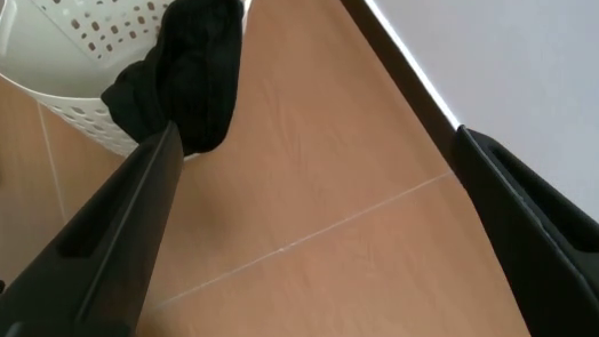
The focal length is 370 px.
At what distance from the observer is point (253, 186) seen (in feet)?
2.67

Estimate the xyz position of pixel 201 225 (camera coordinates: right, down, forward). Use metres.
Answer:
(-0.203, 0.119, 0.773)

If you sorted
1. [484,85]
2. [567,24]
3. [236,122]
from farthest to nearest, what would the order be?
[236,122] > [484,85] > [567,24]

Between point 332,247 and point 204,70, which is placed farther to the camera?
point 332,247

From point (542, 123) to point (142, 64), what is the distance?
62.9cm

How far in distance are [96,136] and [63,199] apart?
22.4 centimetres

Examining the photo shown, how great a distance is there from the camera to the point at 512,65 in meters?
0.62

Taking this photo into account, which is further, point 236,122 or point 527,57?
point 236,122

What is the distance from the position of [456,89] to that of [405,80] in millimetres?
165

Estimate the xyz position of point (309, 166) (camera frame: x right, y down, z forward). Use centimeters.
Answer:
(2.3, -0.5, 84.1)

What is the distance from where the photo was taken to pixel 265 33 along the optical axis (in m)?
0.98

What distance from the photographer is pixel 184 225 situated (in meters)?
0.77

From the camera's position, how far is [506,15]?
1.928ft

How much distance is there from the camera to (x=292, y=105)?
0.90 meters

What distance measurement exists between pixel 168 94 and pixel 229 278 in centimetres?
40.1

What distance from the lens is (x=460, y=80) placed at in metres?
0.74

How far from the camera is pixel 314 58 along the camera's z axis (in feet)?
3.14

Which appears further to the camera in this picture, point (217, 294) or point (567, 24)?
point (217, 294)

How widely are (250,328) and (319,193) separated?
30.4 centimetres

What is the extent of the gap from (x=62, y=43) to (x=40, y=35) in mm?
55

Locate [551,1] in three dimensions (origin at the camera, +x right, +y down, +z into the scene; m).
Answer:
(0.355, -0.235, 0.517)

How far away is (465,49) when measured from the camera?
696 mm

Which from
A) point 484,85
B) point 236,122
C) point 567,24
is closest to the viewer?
point 567,24
